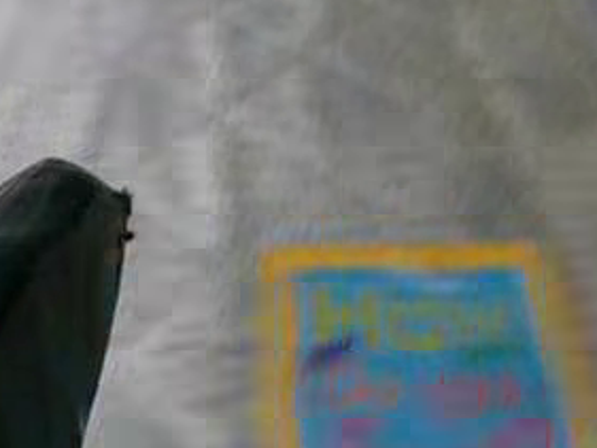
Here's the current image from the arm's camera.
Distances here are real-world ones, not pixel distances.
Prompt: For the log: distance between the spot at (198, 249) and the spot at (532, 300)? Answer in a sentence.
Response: The spot at (198, 249) and the spot at (532, 300) sit about 19.2 cm from each other.

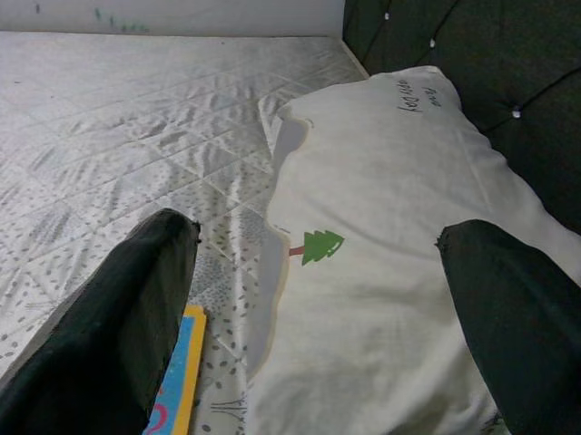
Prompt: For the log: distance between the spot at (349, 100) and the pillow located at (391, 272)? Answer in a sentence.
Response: The spot at (349, 100) and the pillow located at (391, 272) sit about 32.2 cm from each other.

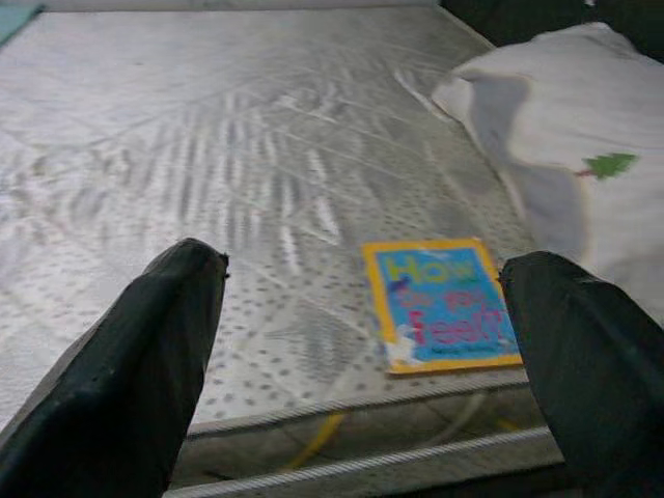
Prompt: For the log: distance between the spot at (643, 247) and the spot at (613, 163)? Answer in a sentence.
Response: The spot at (643, 247) and the spot at (613, 163) sit about 10.5 cm from each other.

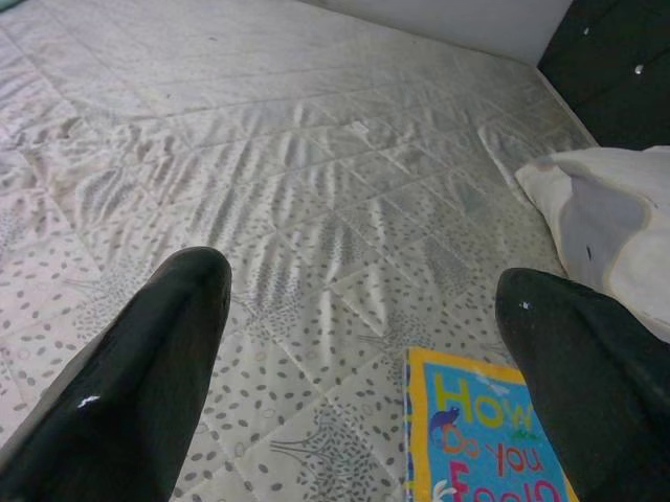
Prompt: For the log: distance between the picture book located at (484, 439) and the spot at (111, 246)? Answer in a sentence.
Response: The picture book located at (484, 439) and the spot at (111, 246) sit about 42.8 cm from each other.

